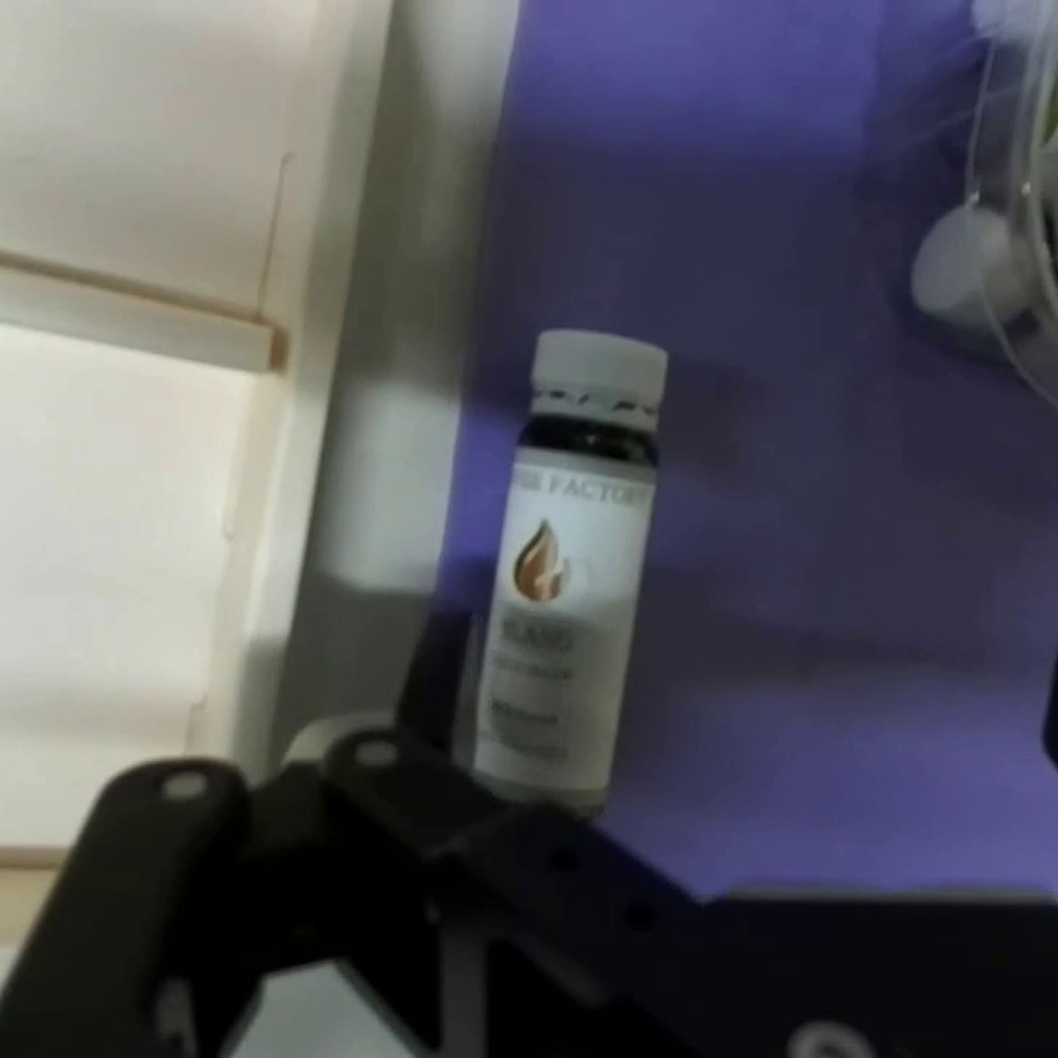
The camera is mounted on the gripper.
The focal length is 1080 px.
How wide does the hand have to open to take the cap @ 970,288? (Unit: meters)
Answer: 0.020 m
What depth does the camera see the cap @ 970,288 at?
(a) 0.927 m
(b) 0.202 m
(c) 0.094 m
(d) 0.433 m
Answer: (b) 0.202 m
